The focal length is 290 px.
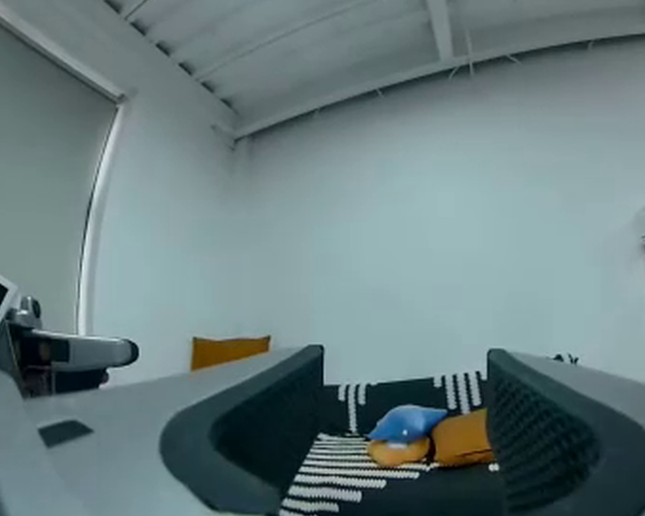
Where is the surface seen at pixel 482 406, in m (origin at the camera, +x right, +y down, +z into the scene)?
(0.766, 0.795, 1.258)

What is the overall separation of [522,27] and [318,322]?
255.5cm

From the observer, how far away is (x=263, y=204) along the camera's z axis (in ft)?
7.718

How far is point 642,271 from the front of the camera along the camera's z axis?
38.17 inches

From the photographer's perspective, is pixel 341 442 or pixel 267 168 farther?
pixel 267 168

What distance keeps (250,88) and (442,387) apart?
2.541 meters

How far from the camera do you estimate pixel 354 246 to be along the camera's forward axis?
1887mm

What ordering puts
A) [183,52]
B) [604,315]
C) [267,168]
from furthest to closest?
[267,168], [183,52], [604,315]

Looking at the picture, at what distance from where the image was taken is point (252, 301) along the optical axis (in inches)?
87.72

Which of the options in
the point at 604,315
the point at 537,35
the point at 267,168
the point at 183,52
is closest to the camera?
the point at 604,315

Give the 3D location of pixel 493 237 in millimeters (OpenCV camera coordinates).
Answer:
(976, -103, 1452)

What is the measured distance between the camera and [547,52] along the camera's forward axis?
4.514 ft

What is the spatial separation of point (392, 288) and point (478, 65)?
179.5 centimetres

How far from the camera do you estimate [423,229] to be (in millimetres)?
1674

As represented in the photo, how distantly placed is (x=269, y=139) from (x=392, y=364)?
2089 mm

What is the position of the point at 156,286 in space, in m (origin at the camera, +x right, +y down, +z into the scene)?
(-1.039, 0.193, 1.797)

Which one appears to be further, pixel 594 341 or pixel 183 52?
pixel 183 52

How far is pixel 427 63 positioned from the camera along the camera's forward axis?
1.635 m

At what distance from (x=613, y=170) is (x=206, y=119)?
302.2 cm

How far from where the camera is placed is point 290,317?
2036 millimetres

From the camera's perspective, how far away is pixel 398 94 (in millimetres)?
1942

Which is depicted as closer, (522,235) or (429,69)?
(522,235)

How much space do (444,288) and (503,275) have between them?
0.350 metres
